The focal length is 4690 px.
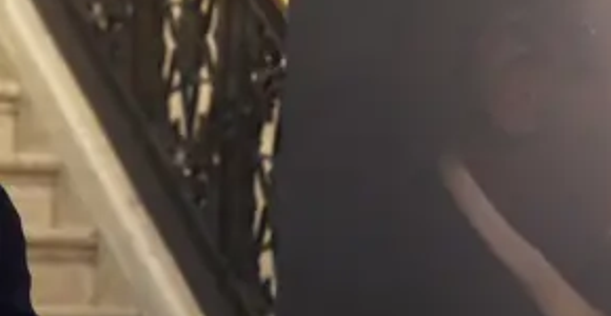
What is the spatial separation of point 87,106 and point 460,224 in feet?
11.8

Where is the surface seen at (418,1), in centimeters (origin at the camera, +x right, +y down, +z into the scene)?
(23, -32, 951)

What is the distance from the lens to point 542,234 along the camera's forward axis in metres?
9.27

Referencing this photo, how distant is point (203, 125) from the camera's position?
11935 mm

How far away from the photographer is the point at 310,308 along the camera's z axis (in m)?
9.39

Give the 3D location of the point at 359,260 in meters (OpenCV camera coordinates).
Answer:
(0.11, 0.20, 9.34)

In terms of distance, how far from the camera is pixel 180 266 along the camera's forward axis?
11860 mm

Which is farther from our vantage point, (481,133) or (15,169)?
(15,169)

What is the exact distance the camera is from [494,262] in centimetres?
927

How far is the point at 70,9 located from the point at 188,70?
1180 mm

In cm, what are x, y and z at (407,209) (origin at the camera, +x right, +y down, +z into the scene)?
(20, 10, 937)

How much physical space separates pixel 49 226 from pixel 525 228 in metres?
3.41

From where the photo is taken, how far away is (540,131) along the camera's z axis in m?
9.37

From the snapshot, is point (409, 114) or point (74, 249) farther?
point (74, 249)

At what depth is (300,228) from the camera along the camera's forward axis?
9.42m

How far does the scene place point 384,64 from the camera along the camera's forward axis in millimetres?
9482

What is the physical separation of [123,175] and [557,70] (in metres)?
3.11

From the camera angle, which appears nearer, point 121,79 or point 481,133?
point 481,133

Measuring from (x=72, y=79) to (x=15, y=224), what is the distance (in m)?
5.16

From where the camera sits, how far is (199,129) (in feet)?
39.6

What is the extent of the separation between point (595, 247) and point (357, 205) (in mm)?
489
